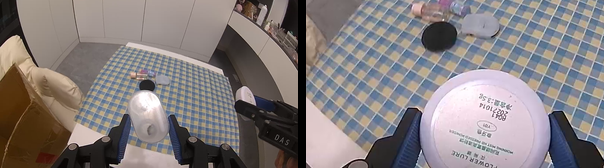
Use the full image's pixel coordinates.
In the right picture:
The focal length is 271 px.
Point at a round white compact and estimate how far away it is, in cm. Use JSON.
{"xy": [484, 135], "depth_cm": 10.7}
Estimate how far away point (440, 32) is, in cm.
45.0
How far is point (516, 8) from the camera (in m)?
0.482
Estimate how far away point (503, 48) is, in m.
0.434
